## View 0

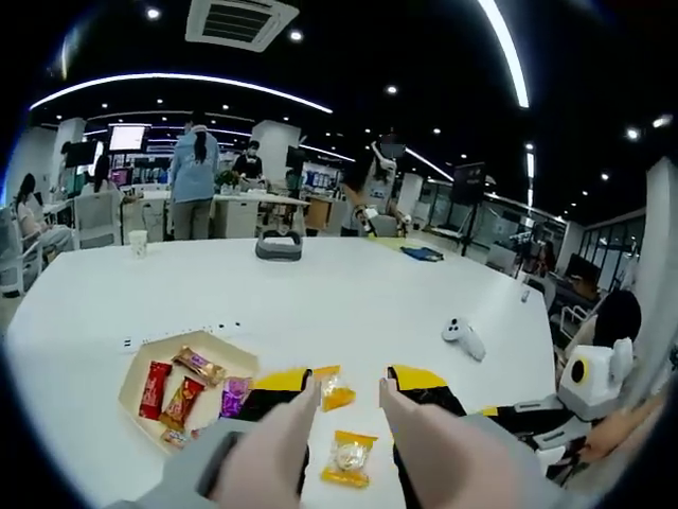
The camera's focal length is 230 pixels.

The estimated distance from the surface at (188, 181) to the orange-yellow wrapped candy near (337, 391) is 190.9 centimetres.
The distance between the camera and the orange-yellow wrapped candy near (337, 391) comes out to 27.1 centimetres.
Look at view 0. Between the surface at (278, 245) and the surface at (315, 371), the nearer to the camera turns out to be the surface at (315, 371).
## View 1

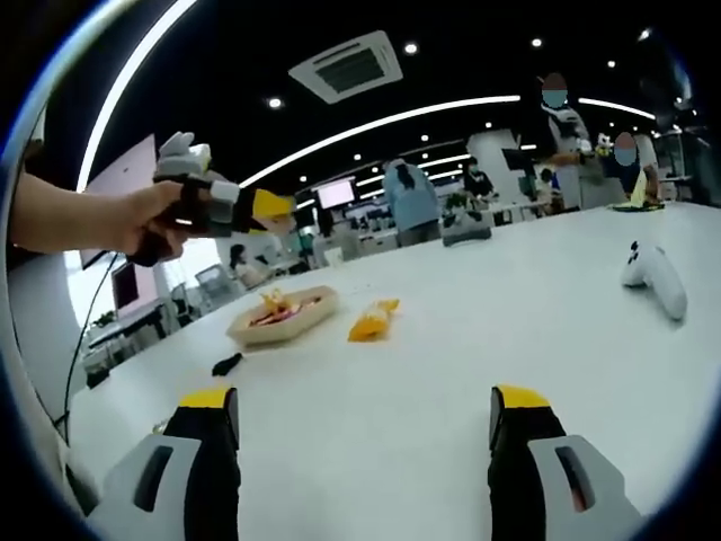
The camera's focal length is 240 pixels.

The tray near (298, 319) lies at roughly 32.1 centimetres from the camera.
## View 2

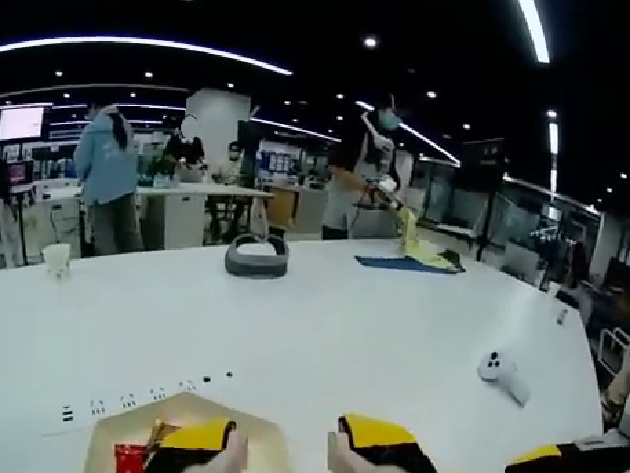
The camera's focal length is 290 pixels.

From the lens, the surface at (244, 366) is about 38.3 centimetres away.
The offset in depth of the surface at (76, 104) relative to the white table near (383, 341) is 307.5 centimetres.
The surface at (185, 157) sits 351.6 centimetres from the camera.
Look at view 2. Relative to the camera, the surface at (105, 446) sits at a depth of 16.9 centimetres.
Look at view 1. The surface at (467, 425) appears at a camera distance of 10.8 centimetres.
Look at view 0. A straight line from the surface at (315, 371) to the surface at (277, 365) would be 6.5 centimetres long.
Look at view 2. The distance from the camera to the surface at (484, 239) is 173.3 centimetres.
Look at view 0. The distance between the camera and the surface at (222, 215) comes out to 241.9 centimetres.
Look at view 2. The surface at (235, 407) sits 29.8 centimetres from the camera.
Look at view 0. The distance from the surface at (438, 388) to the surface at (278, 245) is 73.1 centimetres.
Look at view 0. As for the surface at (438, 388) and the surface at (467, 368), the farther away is the surface at (467, 368).
